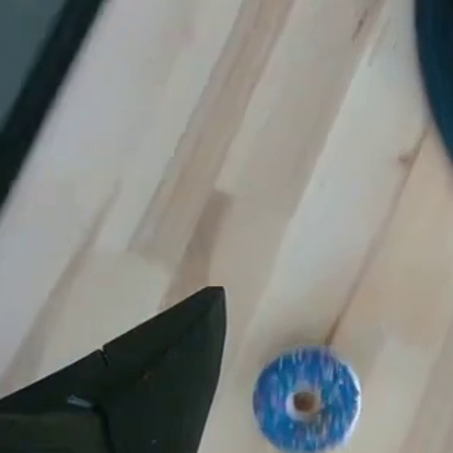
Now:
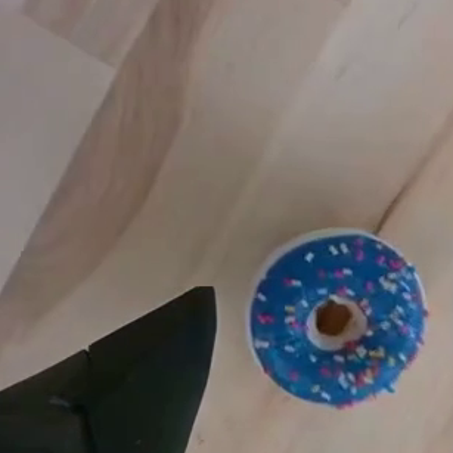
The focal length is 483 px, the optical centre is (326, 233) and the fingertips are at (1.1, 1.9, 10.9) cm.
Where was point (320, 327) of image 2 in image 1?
[295, 406]
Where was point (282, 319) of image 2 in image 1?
[272, 402]
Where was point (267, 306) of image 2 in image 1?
[263, 394]
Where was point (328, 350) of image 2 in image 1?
[300, 420]
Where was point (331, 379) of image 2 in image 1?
[302, 436]
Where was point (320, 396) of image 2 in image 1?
[297, 446]
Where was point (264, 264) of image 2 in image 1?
[260, 370]
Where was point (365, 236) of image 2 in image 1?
[315, 348]
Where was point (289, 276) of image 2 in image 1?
[276, 376]
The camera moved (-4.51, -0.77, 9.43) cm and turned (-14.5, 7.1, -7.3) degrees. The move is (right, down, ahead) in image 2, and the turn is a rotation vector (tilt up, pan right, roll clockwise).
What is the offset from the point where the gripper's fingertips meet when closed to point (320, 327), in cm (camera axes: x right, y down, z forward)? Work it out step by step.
In image 1: (295, 406)
Lens distortion: small
With the camera's turn undone = (295, 406) rotated by (14.5, -7.1, 7.3) degrees = (224, 270)
Disparity in x = 224 - 320 = -96 px
Pixels from centre = 224 - 326 = -102 px
Depth = (focal length * move right - pixels from centre * move ahead) / disparity = (483 * (-4.51) - (-102) * 9.43) / (-96) = (-2178.33 - (-961.86)) / (-96) = -1216.47 / (-96) = 12.7 cm
Right of the camera = (x - centre x) * depth / focal length = (320 - 326) * 12.7 / 483 = -0.2 cm
Down from the camera = (y - centre y) * depth / focal length = (327 - 233) * 12.7 / 483 = 2.5 cm
Offset = (right, down, depth) - fingertips = (-0.2, 2.5, 12.7) - (1.1, 1.9, 10.9) = (-1.3, 0.6, 1.8) cm
Between the fingers? maybe
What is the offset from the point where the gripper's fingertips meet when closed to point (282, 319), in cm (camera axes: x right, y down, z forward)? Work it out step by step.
In image 1: (272, 402)
Lens distortion: small
With the camera's turn undone = (272, 402) rotated by (14.5, -7.1, 7.3) degrees = (202, 264)
Disparity in x = 202 - 282 = -80 px
Pixels from centre = 202 - 326 = -124 px
Depth = (focal length * move right - pixels from centre * move ahead) / disparity = (483 * (-4.51) - (-124) * 9.43) / (-80) = (-2178.33 - (-1169.32)) / (-80) = -1009.01 / (-80) = 12.6 cm
Right of the camera = (x - centre x) * depth / focal length = (282 - 326) * 12.6 / 483 = -1.1 cm
Down from the camera = (y - centre y) * depth / focal length = (319 - 233) * 12.6 / 483 = 2.2 cm
Offset = (right, down, depth) - fingertips = (-1.1, 2.2, 12.6) - (1.1, 1.9, 10.9) = (-2.2, 0.3, 1.7) cm
Between the fingers? maybe
